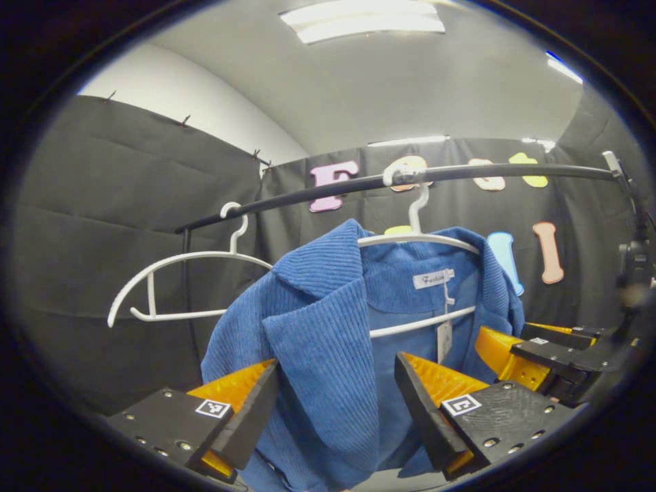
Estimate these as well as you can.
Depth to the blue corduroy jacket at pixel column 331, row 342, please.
12.7 cm
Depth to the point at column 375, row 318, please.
20.6 cm
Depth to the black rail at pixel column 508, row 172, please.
17.8 cm
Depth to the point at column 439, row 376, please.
9.3 cm
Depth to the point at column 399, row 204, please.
97.9 cm
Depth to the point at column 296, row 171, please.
128.7 cm
